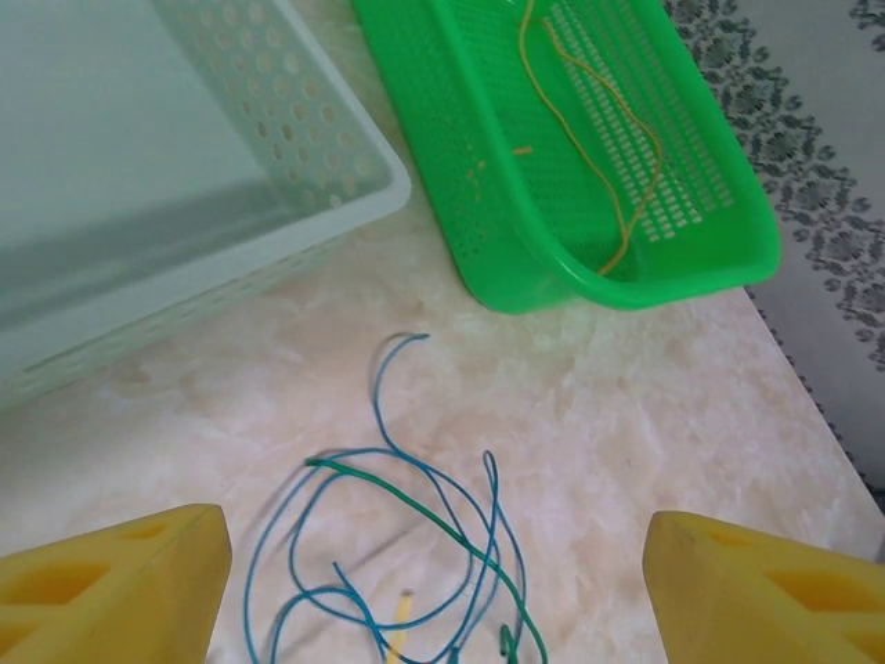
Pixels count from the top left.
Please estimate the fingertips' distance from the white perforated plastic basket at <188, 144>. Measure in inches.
10 inches.

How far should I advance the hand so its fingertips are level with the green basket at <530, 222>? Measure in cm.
18 centimeters.

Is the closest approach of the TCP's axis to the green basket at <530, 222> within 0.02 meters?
No.

